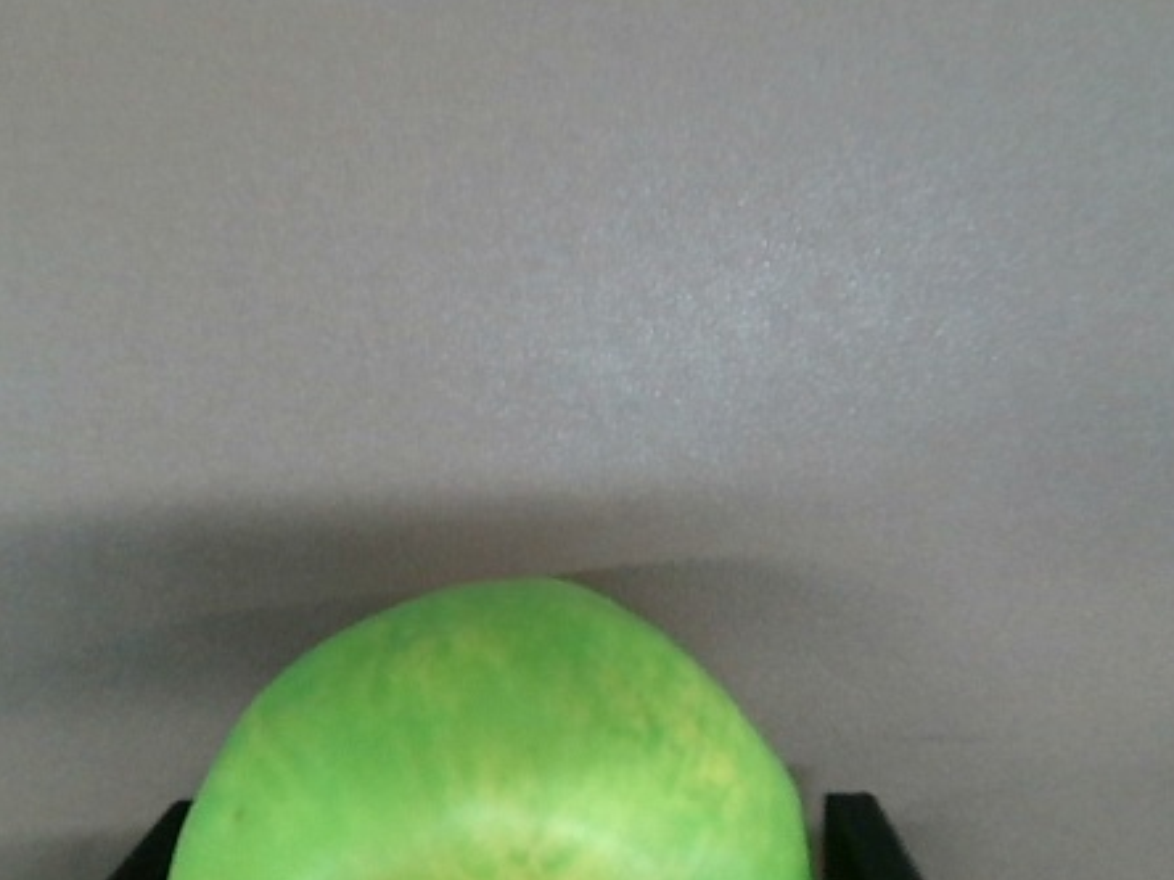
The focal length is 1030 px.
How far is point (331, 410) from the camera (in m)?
0.16
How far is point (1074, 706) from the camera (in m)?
0.16
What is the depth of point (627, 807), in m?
0.11
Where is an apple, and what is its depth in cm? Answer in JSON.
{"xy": [493, 839], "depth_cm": 10.4}
